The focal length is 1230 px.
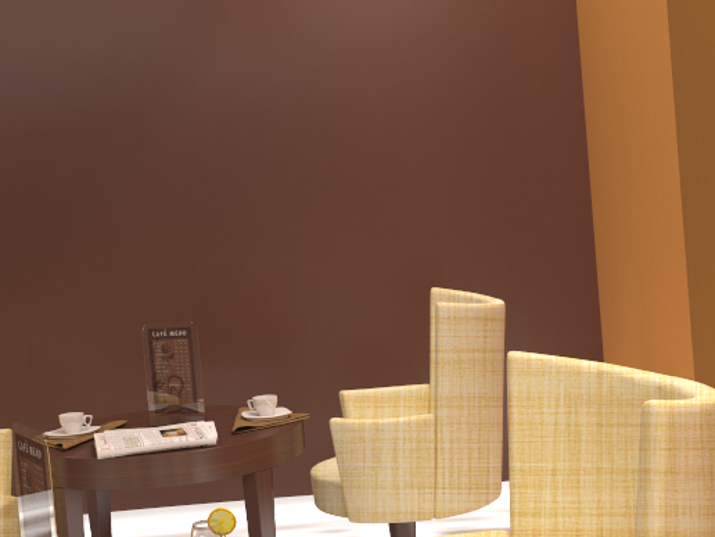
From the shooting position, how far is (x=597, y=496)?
2289 millimetres

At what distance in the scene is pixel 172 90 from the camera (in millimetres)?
5248

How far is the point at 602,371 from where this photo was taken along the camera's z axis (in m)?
2.29

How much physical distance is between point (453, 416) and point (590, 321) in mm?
1702

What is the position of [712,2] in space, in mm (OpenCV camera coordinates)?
(920, -693, 3294)

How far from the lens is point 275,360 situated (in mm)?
5325

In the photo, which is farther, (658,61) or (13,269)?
(13,269)

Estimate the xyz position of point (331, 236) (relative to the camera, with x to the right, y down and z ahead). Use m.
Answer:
(-0.11, -0.14, 5.31)

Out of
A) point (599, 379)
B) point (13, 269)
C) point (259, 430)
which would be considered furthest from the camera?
point (13, 269)

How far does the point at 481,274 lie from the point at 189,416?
1852 mm

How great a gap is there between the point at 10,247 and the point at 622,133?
2.57 metres

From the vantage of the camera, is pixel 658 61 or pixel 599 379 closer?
pixel 599 379

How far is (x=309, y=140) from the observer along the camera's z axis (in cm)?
529

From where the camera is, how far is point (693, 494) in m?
1.78

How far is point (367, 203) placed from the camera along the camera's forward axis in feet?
17.4

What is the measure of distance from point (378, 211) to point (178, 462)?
212cm

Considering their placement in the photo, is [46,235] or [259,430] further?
[46,235]

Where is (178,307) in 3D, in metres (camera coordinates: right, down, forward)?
(-0.78, 0.17, 5.29)

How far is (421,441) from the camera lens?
3.77 metres

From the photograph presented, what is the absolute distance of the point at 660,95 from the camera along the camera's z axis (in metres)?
3.95

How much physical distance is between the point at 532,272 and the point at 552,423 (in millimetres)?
3008

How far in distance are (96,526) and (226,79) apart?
6.77ft

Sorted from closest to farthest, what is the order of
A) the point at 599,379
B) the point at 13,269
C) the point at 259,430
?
the point at 599,379 < the point at 259,430 < the point at 13,269
